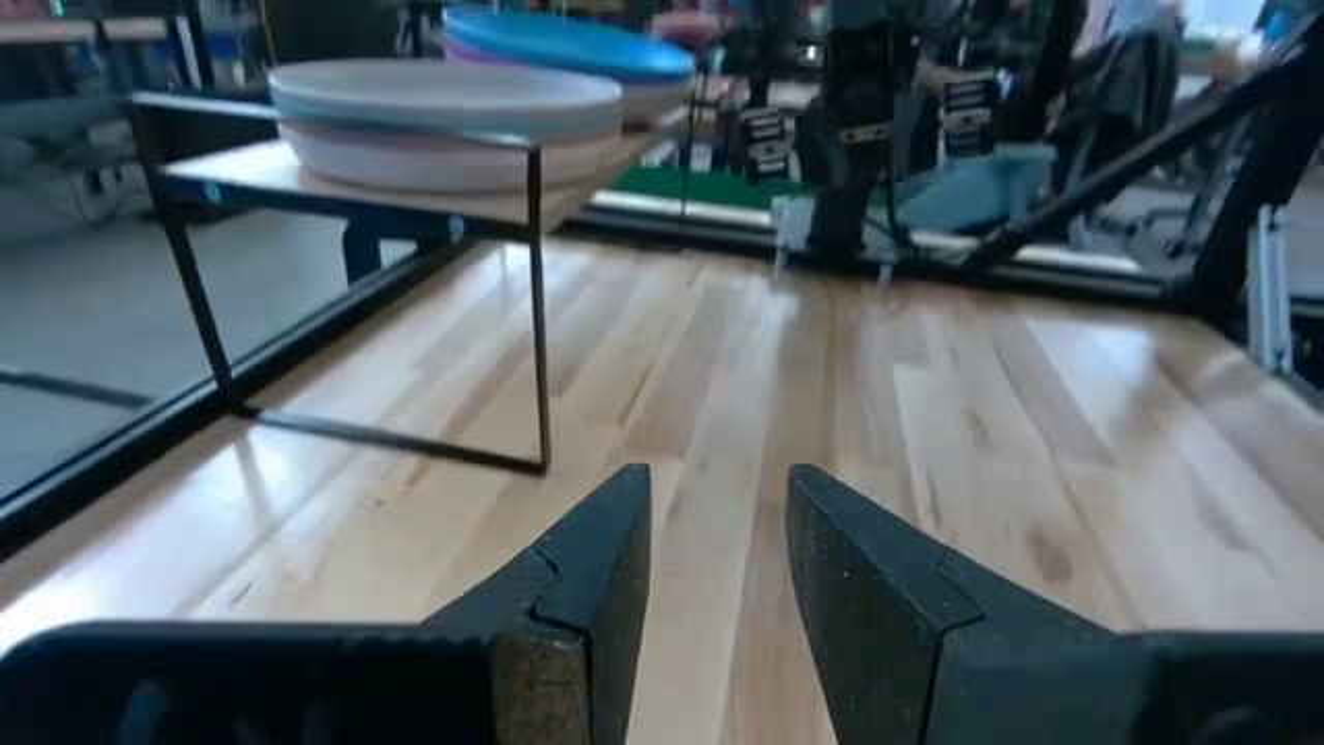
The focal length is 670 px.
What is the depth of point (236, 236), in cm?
299.5
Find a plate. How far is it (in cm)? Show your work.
Location: (315, 90)
Opposite edges: (269, 82), (620, 109)
Span in the image = sqrt((620 - 269)^2 + (109 - 82)^2) = 352 px
True span: about 16.6 cm
Distance from the camera = focal length * true span / span in the image = 670 * 16.6 / 352 = 31.6 cm
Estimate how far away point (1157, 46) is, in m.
1.847
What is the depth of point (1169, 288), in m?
0.655
